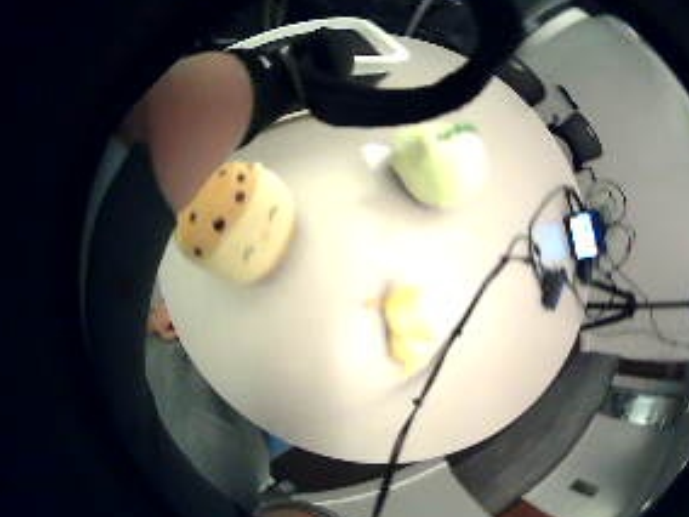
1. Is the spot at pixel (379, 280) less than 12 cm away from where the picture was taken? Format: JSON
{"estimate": false}
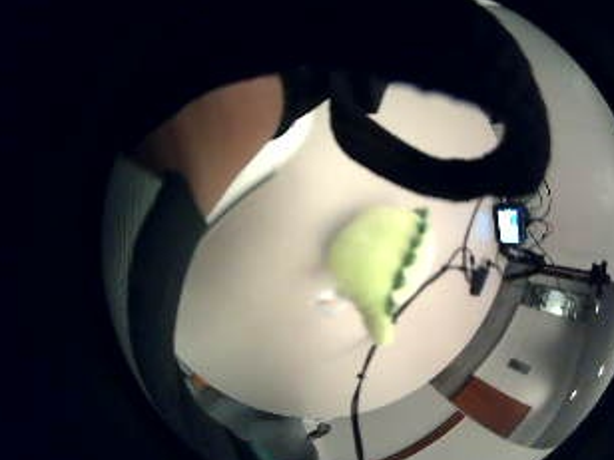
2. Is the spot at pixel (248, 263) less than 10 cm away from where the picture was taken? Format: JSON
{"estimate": false}
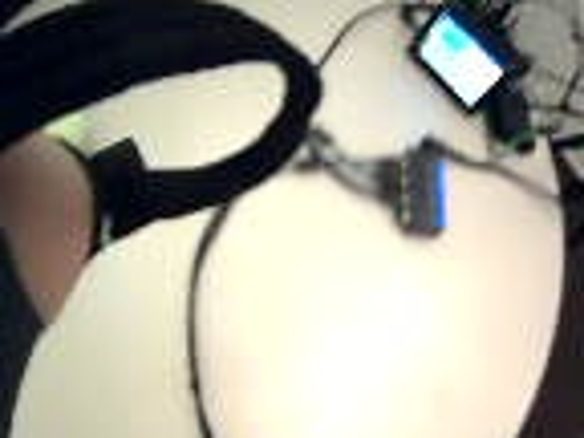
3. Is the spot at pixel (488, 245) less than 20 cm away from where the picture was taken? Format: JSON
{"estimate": false}
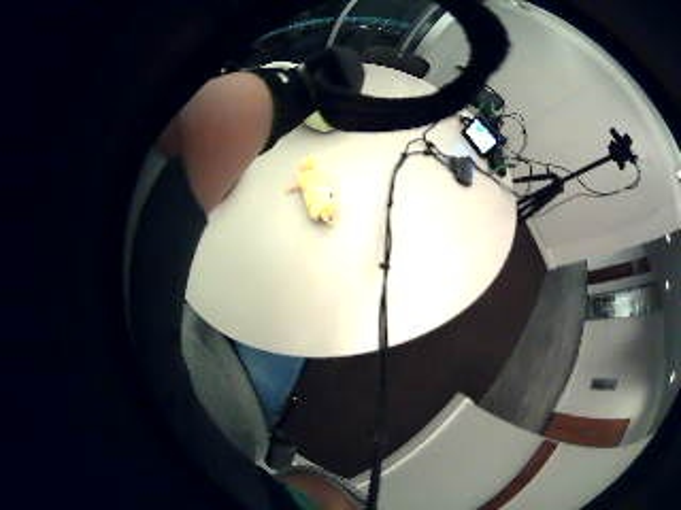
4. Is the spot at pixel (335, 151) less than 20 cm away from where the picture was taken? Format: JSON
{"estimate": false}
